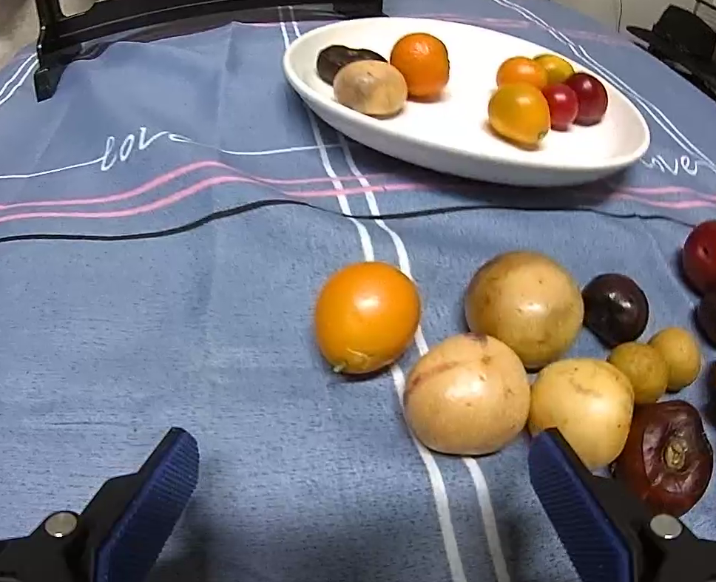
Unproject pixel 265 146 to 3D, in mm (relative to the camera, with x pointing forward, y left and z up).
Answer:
(254, 54, 85)

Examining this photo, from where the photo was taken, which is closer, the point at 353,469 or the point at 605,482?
the point at 605,482

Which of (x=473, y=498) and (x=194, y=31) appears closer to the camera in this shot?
(x=473, y=498)

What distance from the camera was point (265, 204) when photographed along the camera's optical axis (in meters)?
0.197

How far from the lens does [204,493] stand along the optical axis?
123 mm

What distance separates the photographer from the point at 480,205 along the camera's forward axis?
8.75 inches

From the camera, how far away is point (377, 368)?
5.91 inches

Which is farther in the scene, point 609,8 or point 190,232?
point 609,8

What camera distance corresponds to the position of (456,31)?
14.08 inches

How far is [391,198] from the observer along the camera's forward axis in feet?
0.716

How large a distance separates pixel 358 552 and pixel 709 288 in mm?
211

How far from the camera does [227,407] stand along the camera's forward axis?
0.469ft

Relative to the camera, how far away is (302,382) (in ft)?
0.498

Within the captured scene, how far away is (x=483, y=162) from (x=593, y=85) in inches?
6.46

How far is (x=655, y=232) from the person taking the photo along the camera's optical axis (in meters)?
0.223

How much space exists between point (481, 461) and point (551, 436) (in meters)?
0.040

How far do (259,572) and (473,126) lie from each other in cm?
27.1

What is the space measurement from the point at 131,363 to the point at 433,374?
107mm

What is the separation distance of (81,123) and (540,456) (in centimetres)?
34.1

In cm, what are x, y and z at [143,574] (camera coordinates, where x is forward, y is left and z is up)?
(7.1, 4.4, -5.7)

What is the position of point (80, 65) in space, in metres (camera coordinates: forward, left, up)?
(0.359, 0.281, 0.232)

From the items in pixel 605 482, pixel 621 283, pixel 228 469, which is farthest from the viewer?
pixel 621 283

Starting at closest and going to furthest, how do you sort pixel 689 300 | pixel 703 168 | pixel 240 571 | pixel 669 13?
pixel 240 571 < pixel 689 300 < pixel 703 168 < pixel 669 13
